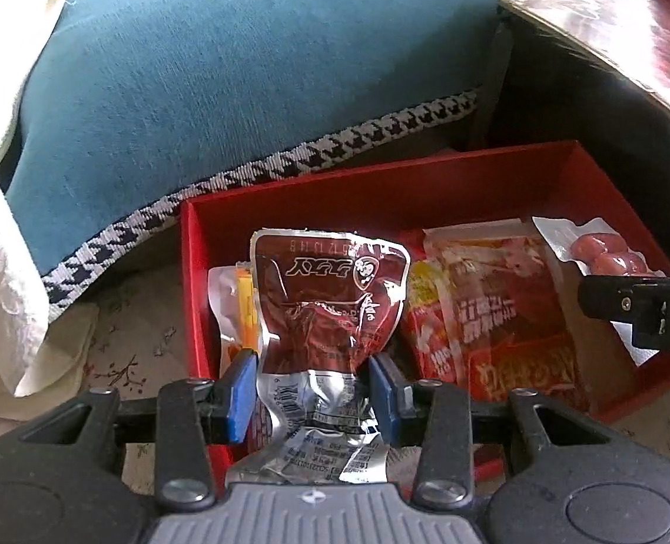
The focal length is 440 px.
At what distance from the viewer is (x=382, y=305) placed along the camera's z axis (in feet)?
0.525

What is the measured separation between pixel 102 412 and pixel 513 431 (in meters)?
0.088

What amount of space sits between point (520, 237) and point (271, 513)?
0.759 ft

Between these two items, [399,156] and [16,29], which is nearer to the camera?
[16,29]

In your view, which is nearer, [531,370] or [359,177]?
[531,370]

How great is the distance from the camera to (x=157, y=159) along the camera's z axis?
219 millimetres

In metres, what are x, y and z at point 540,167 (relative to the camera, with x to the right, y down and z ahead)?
(0.154, -0.076, 0.296)

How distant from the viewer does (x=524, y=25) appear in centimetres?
26.8

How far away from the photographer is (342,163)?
0.949 feet

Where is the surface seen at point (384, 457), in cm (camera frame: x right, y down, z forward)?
(1.7, 6.1, 13.6)

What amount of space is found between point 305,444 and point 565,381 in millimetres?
156

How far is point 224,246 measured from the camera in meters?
0.275

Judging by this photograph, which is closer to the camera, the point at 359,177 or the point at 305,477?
the point at 305,477

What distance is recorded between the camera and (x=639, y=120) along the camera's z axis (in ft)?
0.755

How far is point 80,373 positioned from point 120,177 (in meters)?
0.131

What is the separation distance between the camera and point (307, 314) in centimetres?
15.4

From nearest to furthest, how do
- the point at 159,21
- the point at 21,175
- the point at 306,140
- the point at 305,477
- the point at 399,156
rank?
the point at 305,477, the point at 21,175, the point at 159,21, the point at 306,140, the point at 399,156

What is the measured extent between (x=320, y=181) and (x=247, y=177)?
0.144 ft

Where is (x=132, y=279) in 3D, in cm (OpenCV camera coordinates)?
(-14.7, 0.6, 29.6)

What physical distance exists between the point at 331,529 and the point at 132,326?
25.6 centimetres

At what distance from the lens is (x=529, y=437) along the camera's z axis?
76 mm

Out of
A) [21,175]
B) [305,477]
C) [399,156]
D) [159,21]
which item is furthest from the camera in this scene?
[399,156]

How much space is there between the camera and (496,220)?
32.4 centimetres
